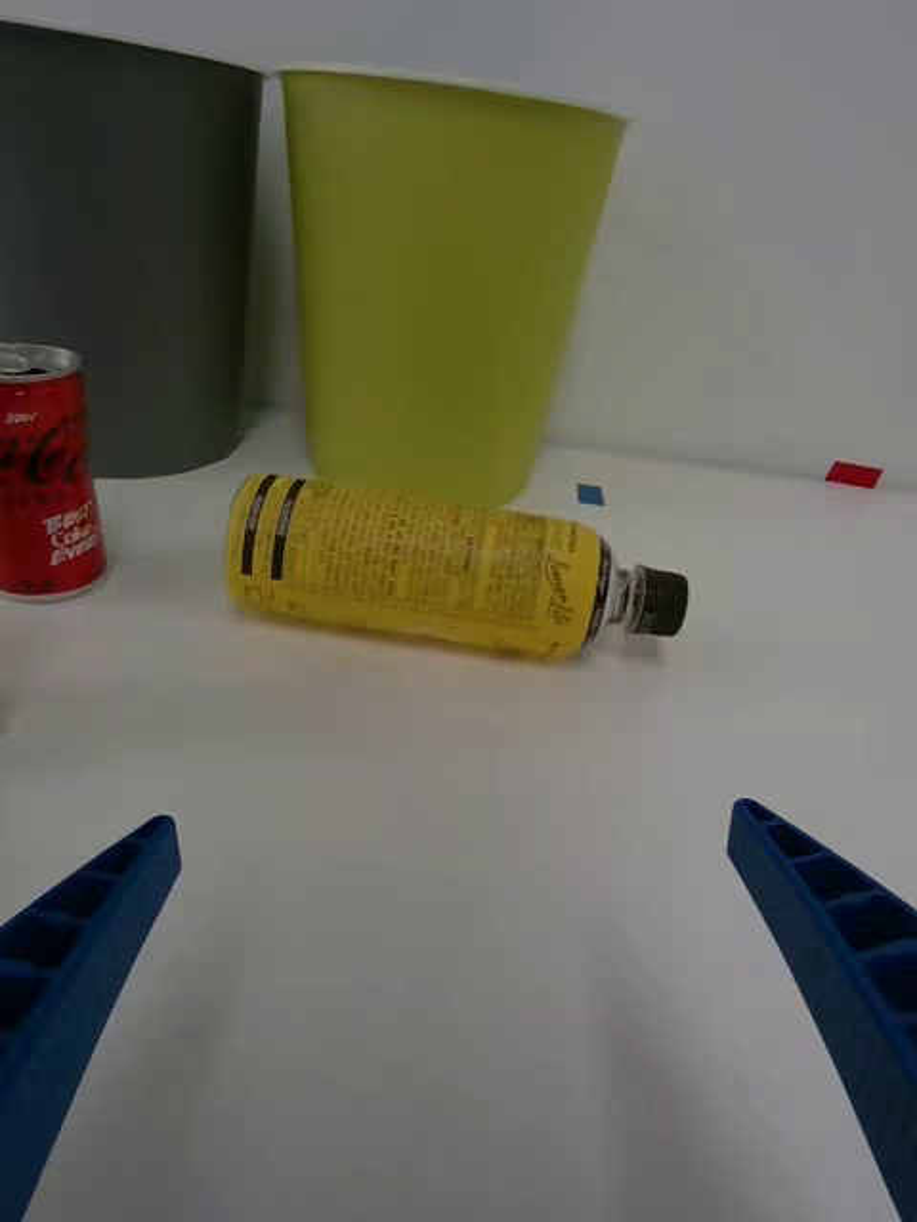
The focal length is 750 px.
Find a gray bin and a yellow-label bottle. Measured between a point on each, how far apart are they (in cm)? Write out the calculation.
Gray bin: pixel (119, 251), depth ≈ 39.7 cm
Yellow-label bottle: pixel (446, 568), depth ≈ 31.9 cm
Offset in the image plane ≈ 24.8 cm
Depth offset = 39.7 − 31.9 = 7.8 cm
Distance = √(offset in the image plane² + depth offset²) = √(24.8² + 7.8²) = 26.0 cm
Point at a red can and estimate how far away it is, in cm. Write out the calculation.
Location: (46, 474)
Opposite edges: (53, 348), (53, 596)
Span in pixels = 596 − 348 = 248 px
True span ≈ 11.0 cm
Distance from the camera = focal length × true span ÷ span in pixels = 750 × 11.0 ÷ 248 = 33.3 cm
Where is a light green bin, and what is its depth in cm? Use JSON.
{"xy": [446, 277], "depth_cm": 40.3}
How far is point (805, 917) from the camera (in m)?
0.112
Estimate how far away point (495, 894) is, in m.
0.238
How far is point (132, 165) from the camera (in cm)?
37.7
